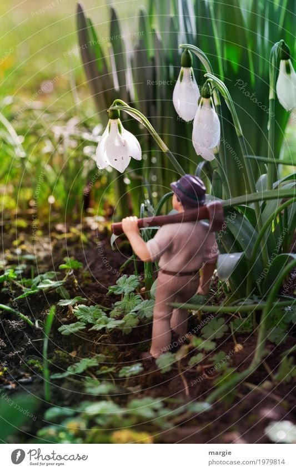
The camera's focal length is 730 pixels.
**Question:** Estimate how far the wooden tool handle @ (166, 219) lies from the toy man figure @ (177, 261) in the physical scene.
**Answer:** 1.9 cm

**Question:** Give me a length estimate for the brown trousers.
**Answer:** 3.8 cm

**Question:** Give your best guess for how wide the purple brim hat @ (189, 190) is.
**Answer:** 1.5 cm

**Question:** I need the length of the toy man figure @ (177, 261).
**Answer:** 8.2 cm

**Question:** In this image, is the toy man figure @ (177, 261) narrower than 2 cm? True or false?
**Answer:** false

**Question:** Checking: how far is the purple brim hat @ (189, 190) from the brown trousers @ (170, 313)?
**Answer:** 5.7 cm

